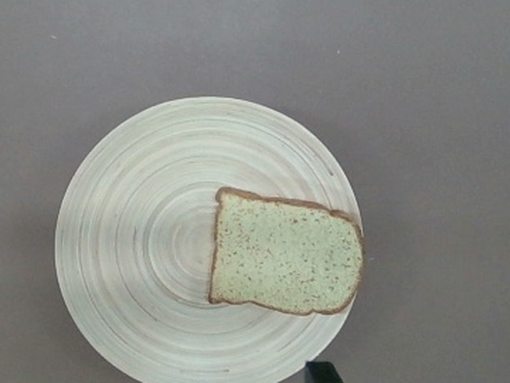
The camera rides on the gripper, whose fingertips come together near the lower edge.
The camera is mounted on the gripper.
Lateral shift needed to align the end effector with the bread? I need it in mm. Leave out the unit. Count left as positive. -115
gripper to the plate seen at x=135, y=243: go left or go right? left
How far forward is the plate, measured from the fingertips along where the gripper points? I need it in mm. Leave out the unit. 386
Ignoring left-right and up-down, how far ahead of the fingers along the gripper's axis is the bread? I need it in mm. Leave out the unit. 351
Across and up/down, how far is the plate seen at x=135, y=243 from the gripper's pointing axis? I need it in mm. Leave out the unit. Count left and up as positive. [34, -52]
